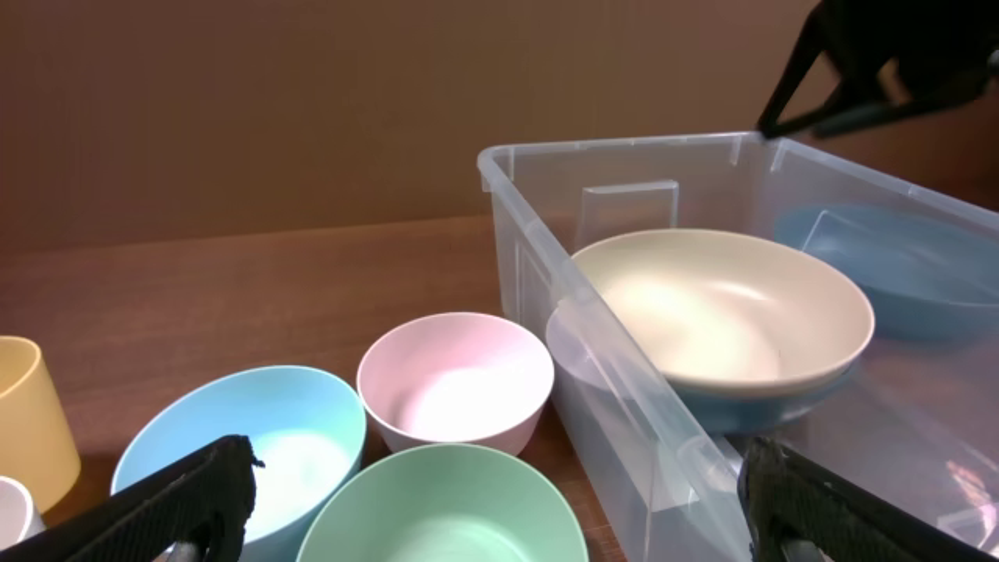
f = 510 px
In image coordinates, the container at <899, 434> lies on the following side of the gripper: right.
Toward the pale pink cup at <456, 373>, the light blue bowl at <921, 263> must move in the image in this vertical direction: down.
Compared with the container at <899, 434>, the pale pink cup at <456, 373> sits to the left in the photo.
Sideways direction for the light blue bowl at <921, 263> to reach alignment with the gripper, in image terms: left.
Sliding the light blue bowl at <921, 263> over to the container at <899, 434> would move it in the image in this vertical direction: down.
